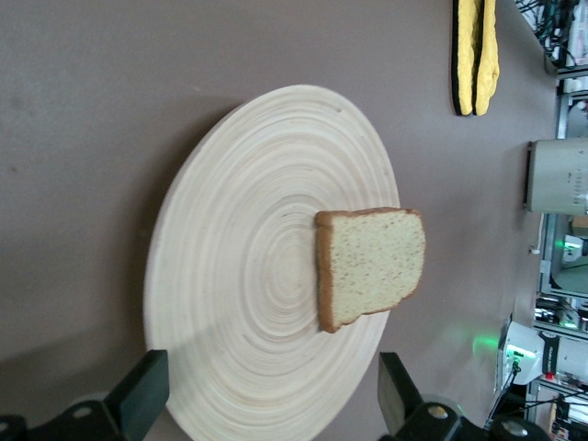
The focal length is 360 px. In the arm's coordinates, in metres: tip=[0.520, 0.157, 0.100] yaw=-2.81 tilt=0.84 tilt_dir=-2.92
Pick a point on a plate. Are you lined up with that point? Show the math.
Plate: pixel (258, 374)
Where the gripper would land if lowered straight down: (183, 313)
Gap right in the image ~ 0.067 m
Gap up in the image ~ -0.078 m
Image right, in the arm's axes = (cos(yaw), sin(yaw)) = (cos(-2.81), sin(-2.81)) = (-0.946, -0.326)
Image up, in the arm's axes = (-sin(yaw), cos(yaw)) = (0.326, -0.946)
Move = gap right * image right + gap up * image up = 0.067 * (-0.946, -0.326) + (-0.078) * (0.326, -0.946) = (-0.089, 0.052) m
New position = tip + move = (0.520, 0.157) + (-0.089, 0.052) = (0.431, 0.209) m
Distance to move = sqrt((-0.089)**2 + 0.052**2) = 0.103 m
Lined up (within 0.02 m)? 0.103 >= 0.02, so no
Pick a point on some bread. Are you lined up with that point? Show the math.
Bread: pixel (370, 250)
Where the gripper would land if lowered straight down: (183, 313)
Gap right in the image ~ 0.200 m
Gap up in the image ~ 0.001 m
Image right, in the arm's axes = (cos(yaw), sin(yaw)) = (cos(-2.81), sin(-2.81)) = (-0.946, -0.326)
Image up, in the arm's axes = (-sin(yaw), cos(yaw)) = (0.326, -0.946)
Move = gap right * image right + gap up * image up = 0.200 * (-0.946, -0.326) + 0.001 * (0.326, -0.946) = (-0.189, -0.066) m
New position = tip + move = (0.520, 0.157) + (-0.189, -0.066) = (0.331, 0.091) m
Distance to move = sqrt((-0.189)**2 + (-0.066)**2) = 0.200 m
Lined up (within 0.02 m)? 0.200 >= 0.02, so no
